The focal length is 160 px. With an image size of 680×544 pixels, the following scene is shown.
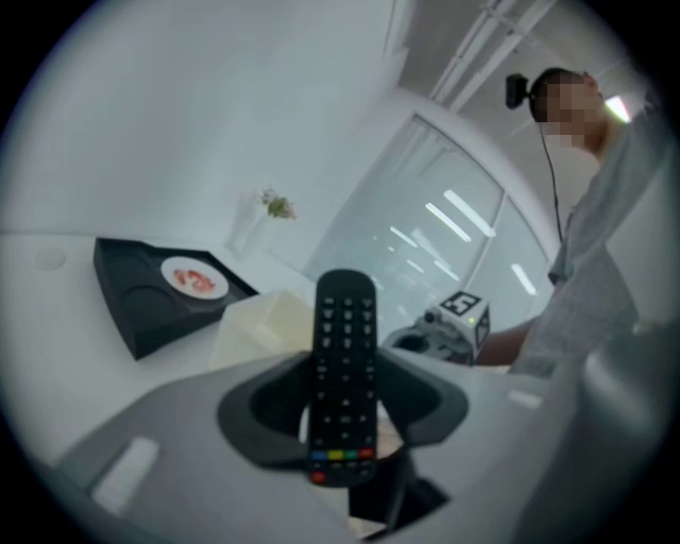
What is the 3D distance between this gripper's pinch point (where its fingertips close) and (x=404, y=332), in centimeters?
15.7

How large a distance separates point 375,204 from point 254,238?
0.82 metres

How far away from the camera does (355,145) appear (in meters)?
0.99

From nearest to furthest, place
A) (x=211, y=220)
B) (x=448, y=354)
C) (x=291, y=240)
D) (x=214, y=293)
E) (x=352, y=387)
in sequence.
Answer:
1. (x=352, y=387)
2. (x=448, y=354)
3. (x=214, y=293)
4. (x=211, y=220)
5. (x=291, y=240)

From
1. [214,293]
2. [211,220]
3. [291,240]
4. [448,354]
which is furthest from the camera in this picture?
[291,240]

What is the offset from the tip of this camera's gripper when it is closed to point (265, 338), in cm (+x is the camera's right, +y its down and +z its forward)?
(-16.4, 8.2, 18.7)

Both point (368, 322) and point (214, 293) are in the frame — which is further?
point (214, 293)

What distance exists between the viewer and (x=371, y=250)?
3.482 ft

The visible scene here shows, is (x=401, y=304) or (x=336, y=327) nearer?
(x=336, y=327)

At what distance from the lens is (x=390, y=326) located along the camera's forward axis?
3.579 feet

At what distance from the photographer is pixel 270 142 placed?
0.48 meters

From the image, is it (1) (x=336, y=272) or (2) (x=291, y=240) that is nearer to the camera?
(1) (x=336, y=272)

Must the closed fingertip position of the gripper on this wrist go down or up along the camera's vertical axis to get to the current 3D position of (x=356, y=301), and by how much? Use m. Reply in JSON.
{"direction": "up", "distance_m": 0.034}

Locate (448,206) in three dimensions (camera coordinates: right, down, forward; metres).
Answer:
(0.846, -0.519, 1.072)

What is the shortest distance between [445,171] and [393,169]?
48.0 cm

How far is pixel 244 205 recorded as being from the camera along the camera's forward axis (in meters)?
0.59

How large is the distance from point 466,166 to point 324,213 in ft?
4.45

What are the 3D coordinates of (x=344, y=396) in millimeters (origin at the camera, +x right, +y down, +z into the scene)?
(2, 78, 86)

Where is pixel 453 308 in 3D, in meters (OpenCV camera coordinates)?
(0.168, 0.054, 0.209)

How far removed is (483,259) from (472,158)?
95.7 centimetres

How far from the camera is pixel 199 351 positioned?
17.6cm

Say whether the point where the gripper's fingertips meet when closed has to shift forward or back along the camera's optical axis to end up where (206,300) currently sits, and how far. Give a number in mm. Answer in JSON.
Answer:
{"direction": "forward", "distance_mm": 155}

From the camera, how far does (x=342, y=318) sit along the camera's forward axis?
10.4 cm

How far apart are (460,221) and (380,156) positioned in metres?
0.80

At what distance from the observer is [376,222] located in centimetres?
105.3

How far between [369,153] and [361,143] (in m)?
0.10

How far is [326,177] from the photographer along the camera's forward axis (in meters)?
1.00
